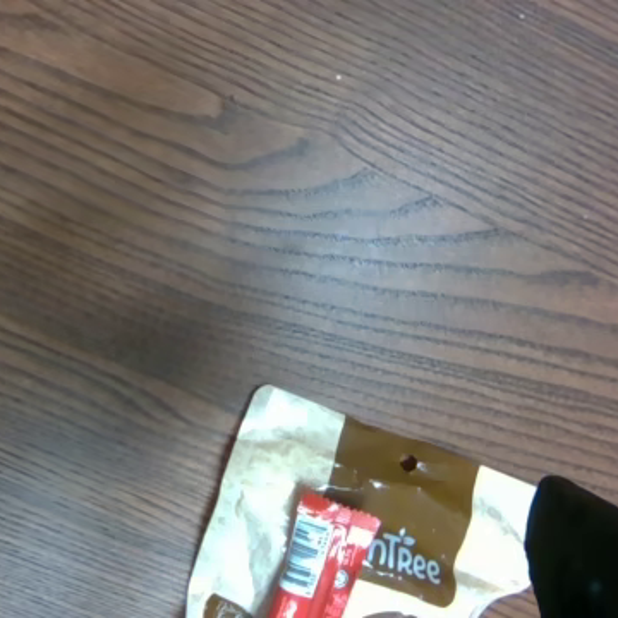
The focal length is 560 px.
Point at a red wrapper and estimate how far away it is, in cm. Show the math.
Location: (333, 529)
Endpoints: (287, 553), (356, 576)
Apparent span = √((356 - 287)² + (576 - 553)²) = 73 px
True span ≈ 3.0 cm
Depth = focal length × true span / apparent span = 560 × 3.0 / 73 = 23.0 cm
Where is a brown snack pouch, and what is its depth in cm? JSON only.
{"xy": [443, 565], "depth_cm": 24.7}
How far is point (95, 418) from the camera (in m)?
0.250
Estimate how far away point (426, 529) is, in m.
0.247
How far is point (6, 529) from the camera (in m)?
0.256
